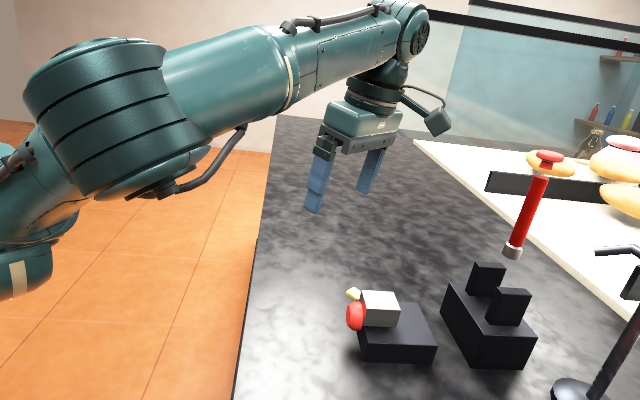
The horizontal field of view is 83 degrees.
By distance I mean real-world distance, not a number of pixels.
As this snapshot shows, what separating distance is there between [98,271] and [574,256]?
2.311 metres

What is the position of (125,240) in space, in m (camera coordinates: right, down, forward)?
(-1.320, 0.275, 2.468)

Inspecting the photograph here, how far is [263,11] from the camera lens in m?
4.111

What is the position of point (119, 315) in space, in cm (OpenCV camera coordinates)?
(-101.7, 58.6, 184.5)

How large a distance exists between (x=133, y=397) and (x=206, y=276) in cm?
83.8

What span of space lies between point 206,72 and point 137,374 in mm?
1718

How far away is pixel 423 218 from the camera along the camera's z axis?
3.535 feet

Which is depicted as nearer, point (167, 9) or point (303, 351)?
point (303, 351)

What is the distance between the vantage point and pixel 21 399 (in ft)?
4.560

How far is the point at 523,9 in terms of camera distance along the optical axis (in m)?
3.008

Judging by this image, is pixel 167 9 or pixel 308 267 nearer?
pixel 308 267

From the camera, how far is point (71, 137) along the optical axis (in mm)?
194

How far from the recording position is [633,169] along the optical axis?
1.580m

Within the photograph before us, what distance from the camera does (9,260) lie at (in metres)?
0.358

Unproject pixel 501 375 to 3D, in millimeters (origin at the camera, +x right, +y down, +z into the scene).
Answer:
(281, 271, 562)

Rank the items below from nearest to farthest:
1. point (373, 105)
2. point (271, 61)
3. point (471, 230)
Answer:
1. point (271, 61)
2. point (373, 105)
3. point (471, 230)

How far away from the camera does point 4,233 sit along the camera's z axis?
0.327 meters

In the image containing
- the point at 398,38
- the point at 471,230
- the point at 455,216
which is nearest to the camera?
the point at 398,38

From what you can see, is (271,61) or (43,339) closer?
(271,61)

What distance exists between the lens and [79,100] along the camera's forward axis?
0.619ft

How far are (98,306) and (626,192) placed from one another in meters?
2.335

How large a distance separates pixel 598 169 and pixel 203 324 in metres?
2.048

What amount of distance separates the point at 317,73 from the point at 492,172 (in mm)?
1170
